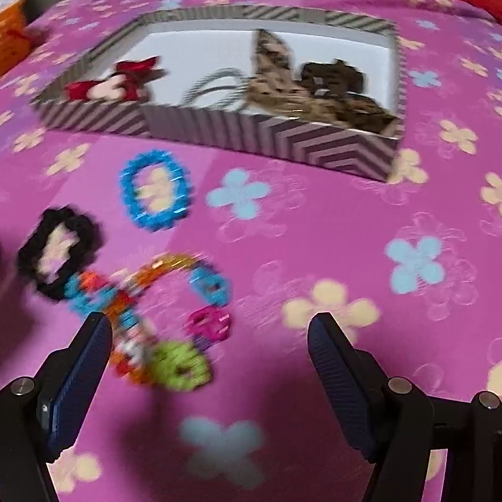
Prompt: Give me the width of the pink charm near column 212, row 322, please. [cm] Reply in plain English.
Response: The estimated width of the pink charm near column 212, row 322 is 2.2 cm.

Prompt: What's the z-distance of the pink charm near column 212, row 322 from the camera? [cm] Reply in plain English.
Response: The pink charm near column 212, row 322 has a depth from the camera of 15.9 cm.

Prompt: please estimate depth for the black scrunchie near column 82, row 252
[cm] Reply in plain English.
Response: Relative to the camera, the black scrunchie near column 82, row 252 sits at a depth of 19.3 cm.

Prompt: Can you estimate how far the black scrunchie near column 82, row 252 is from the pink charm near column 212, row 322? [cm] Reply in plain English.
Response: Between the pink charm near column 212, row 322 and the black scrunchie near column 82, row 252, the distance is 9.0 cm.

